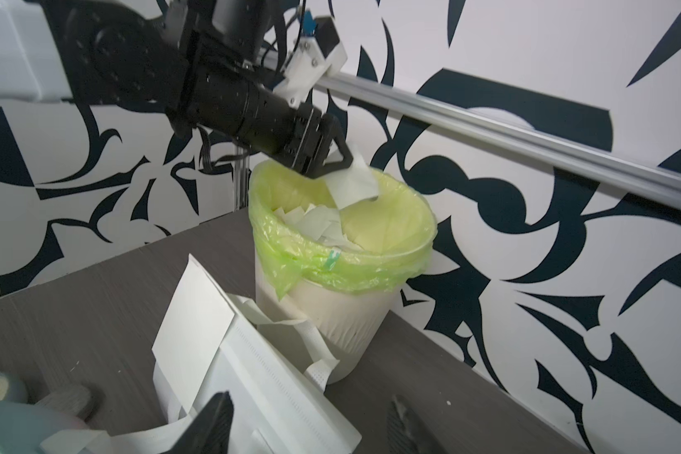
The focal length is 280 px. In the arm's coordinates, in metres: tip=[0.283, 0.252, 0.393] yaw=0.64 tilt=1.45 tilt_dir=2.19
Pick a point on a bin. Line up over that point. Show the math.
Bin: pixel (339, 313)
Going straight down, the gripper lands: below the image
Gap right in the image ≈ 0.051 m
Gap up in the image ≈ 0.197 m
Image right, in the arm's axes = (cos(yaw), sin(yaw)) = (cos(0.64), sin(0.64)) = (0.802, 0.597)
Image up, in the arm's axes = (-sin(yaw), cos(yaw)) = (-0.597, 0.802)
Move = gap right · image right + gap up · image up = 0.051 · (0.802, 0.597) + 0.197 · (-0.597, 0.802) = (-0.077, 0.188) m
New position = tip + move = (0.283, 0.252) + (-0.077, 0.188) = (0.206, 0.440) m
Length of the move = √((-0.077)² + 0.188²) = 0.203 m
Lined up already (within 0.02 m)? 0.203 ≥ 0.02, so no
